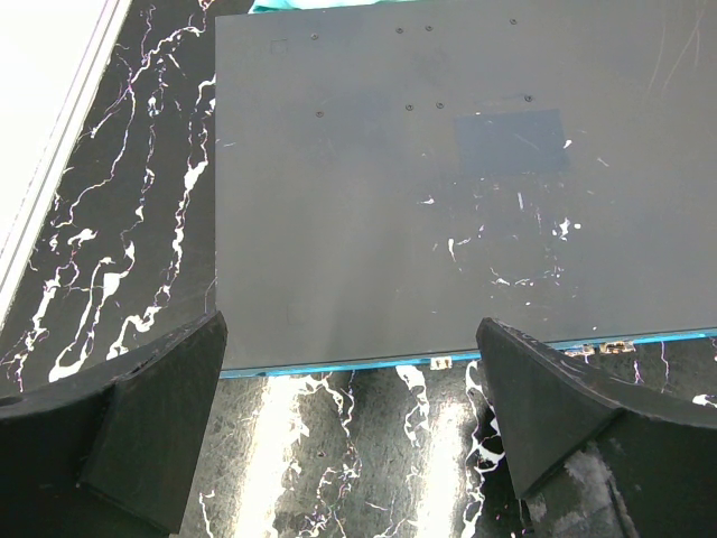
how far away is the surface at x=657, y=451 from the surface at x=25, y=377
1. 6.6 cm
2. 40.0 cm
3. 12.0 cm
4. 21.9 cm
2.
Give an estimate of the distance between the surface at x=511, y=386 and the surface at x=694, y=240.
1. 26.6 cm
2. 41.9 cm
1.
please estimate depth for the surface at x=255, y=502
1. 165.7 cm
2. 94.2 cm
3. 53.6 cm
4. 30.5 cm
4.
What's the z-distance of the surface at x=90, y=130 from the camera?
1. 37.7 cm
2. 10.5 cm
3. 19.9 cm
1.
